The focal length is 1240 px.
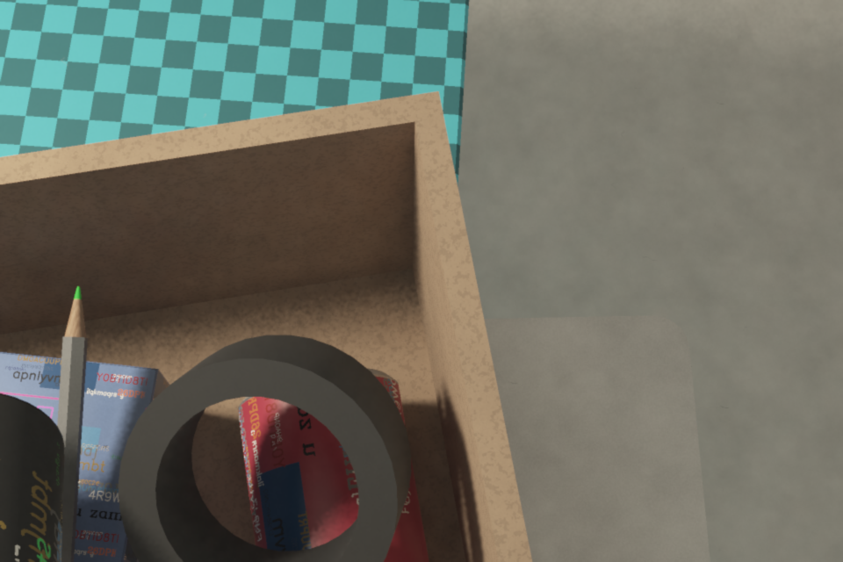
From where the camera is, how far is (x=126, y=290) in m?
0.589

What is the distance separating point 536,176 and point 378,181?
2.659 ft

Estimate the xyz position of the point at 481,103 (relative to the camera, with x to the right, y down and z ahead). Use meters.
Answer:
(0.065, -0.192, 1.343)

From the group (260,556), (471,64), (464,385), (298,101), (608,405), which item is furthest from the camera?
(471,64)

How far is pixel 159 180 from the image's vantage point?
18.99 inches

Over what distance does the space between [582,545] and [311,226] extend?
0.199 metres

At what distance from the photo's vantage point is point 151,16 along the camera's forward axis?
0.680 m

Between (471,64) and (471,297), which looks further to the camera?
(471,64)

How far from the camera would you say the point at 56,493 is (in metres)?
0.448

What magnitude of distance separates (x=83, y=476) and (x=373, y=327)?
16.6 cm

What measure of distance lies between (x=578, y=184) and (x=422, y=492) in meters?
0.765

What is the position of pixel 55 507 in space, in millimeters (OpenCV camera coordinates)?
(-130, 81, 443)

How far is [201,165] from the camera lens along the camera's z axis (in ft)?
1.563

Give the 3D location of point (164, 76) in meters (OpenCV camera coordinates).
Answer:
(-0.138, -0.110, 0.668)

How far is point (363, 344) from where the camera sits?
0.617 metres

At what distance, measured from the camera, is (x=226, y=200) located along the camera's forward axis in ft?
1.678

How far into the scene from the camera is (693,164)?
1322 millimetres

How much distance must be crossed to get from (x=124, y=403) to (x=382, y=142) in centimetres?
15.9

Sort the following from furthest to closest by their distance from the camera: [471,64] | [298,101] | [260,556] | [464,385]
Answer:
[471,64], [298,101], [260,556], [464,385]

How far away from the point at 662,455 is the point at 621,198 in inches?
28.79

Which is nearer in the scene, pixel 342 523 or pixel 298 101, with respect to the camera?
pixel 342 523

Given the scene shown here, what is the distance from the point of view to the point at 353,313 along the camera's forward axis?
0.622m
